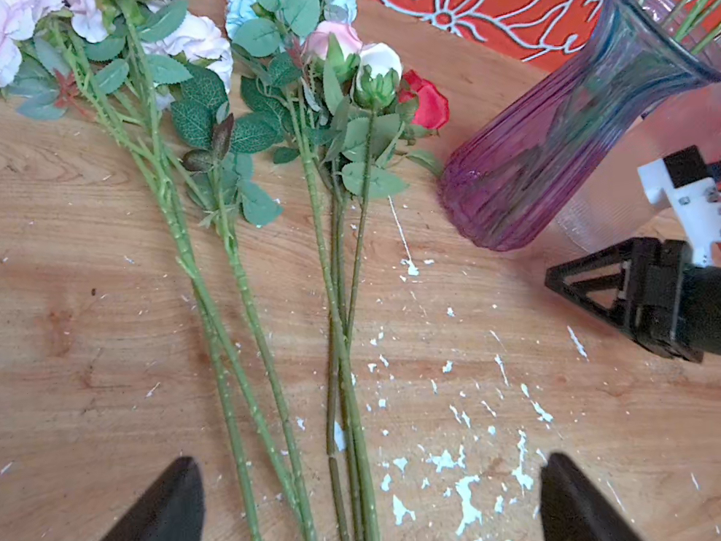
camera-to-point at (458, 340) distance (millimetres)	392
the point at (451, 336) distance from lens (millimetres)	391
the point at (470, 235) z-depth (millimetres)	440
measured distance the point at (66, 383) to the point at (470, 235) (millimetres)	318
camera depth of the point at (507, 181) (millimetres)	401
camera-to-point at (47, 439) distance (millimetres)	248
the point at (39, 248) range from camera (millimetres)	281
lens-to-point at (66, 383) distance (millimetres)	261
